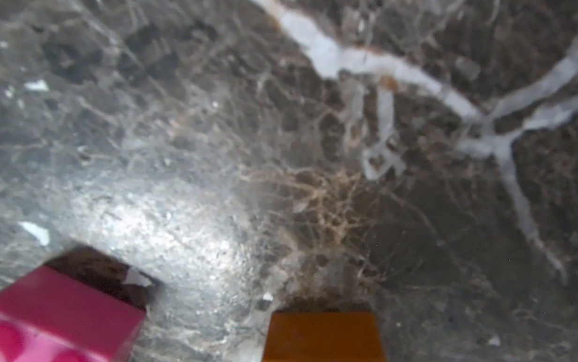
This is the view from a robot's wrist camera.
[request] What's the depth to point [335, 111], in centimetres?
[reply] 7.9cm
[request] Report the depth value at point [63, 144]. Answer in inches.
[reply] 3.4in
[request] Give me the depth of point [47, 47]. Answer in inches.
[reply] 3.2in
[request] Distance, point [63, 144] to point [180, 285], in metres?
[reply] 0.045m
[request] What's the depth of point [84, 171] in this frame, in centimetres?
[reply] 8.8cm
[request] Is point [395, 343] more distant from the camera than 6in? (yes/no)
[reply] no
